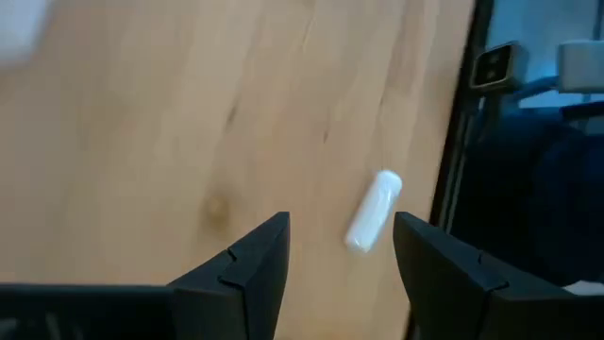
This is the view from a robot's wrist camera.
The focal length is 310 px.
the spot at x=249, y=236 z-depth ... 8.5 cm
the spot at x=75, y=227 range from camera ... 21.9 cm
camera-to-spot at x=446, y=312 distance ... 6.7 cm
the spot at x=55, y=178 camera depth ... 21.6 cm
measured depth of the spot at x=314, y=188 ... 29.4 cm
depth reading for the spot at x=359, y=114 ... 31.7 cm
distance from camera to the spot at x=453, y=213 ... 35.6 cm
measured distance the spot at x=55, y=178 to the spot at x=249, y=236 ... 21.0 cm
